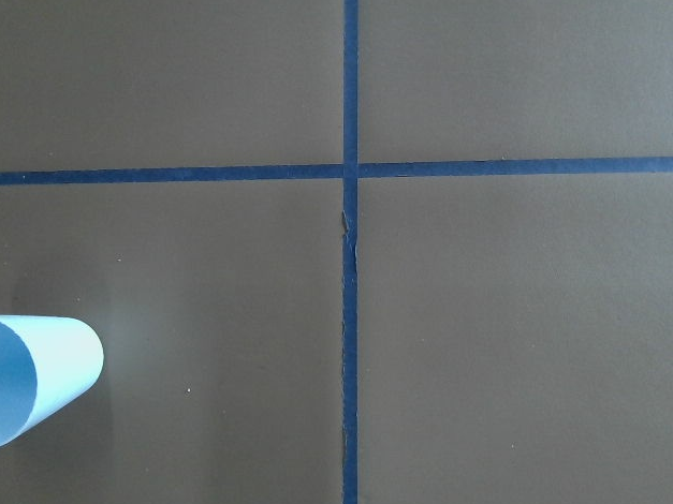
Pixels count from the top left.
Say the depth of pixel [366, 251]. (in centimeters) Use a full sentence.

The distance from the camera to pixel [366, 251] is 35.0cm.

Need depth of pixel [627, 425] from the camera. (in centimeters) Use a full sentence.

Relative to the camera, pixel [627, 425] sits at a depth of 33.1cm.

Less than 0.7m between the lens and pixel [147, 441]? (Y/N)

Y.

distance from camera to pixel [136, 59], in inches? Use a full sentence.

From where the picture was taken, pixel [136, 59] is about 14.5in away.

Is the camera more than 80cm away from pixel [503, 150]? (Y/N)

N.

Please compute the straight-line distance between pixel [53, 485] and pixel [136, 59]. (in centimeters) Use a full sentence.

Pixel [136, 59] lies at a distance from pixel [53, 485] of about 32.3cm.

